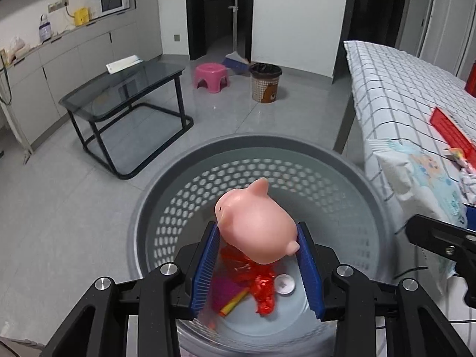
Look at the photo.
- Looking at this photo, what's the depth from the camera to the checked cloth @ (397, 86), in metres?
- Approximately 0.420 m.
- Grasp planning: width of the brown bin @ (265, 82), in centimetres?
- About 21.5 cm, judging by the image.
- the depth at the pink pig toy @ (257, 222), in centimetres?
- Roughly 10.8 cm.
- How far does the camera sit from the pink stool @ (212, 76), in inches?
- I'd say 70.5 in.
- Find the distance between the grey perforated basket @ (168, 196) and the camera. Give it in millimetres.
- Maybe 251 mm.
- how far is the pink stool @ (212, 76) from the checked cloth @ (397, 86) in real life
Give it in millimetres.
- I get 1662 mm.
